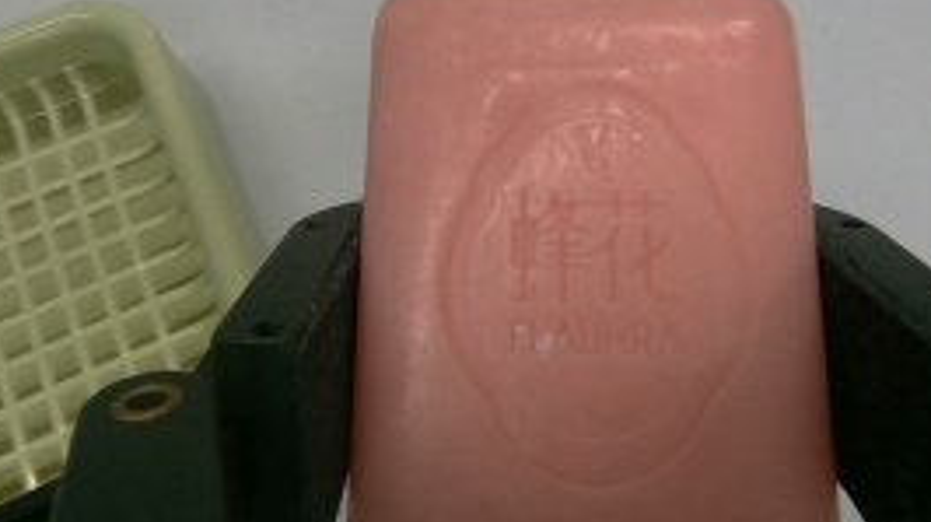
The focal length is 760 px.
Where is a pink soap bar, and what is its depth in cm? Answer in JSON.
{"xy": [593, 464], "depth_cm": 6.8}
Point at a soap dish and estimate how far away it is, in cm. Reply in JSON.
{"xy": [26, 229], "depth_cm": 18.1}
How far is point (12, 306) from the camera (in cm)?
17.4
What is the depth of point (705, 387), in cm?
6.9
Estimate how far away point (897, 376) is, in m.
0.07
